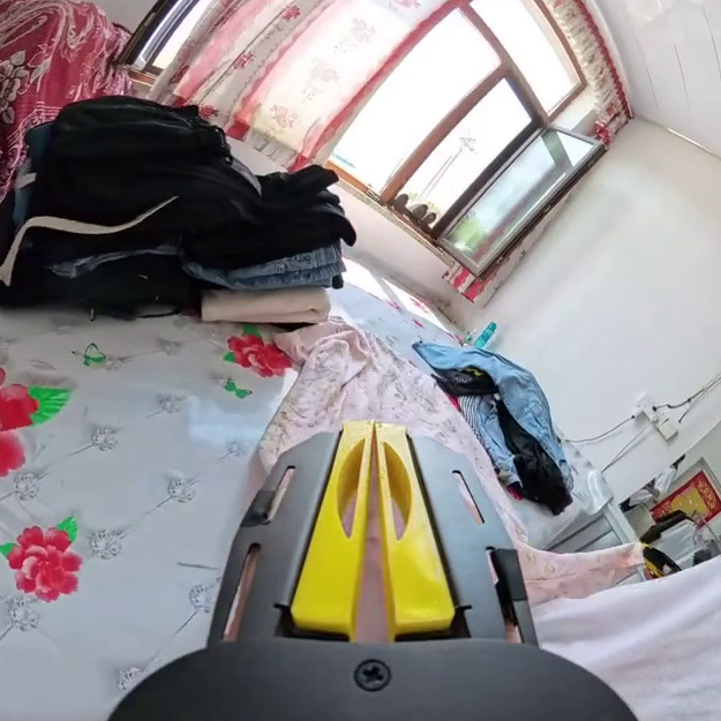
**Question:** Which has more distance from the camera: the surface at (196, 267) or the surface at (441, 271)?
**Answer:** the surface at (441, 271)

**Question:** Could you work out the distance between the surface at (107, 374) and the surface at (196, 267)? Answer in centimetres. A rough figure will do. Don't use digits.
**Answer:** twenty-six centimetres

**Question:** The surface at (513, 307) — depth? Answer in centimetres. A rough figure will do. Don't use digits.
**Answer:** two hundred twenty-five centimetres

